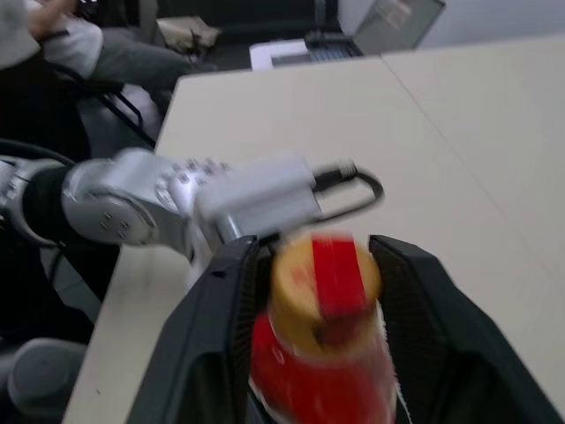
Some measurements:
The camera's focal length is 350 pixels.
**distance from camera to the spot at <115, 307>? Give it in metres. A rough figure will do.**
0.32 m

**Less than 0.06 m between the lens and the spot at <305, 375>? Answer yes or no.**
no

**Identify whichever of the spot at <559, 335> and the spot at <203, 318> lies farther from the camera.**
the spot at <559, 335>

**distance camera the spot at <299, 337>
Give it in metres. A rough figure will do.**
0.09 m

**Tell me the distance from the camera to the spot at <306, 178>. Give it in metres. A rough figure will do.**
0.13 m

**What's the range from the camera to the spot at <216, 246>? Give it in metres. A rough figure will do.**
0.14 m

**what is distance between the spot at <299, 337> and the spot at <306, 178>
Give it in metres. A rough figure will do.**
0.06 m

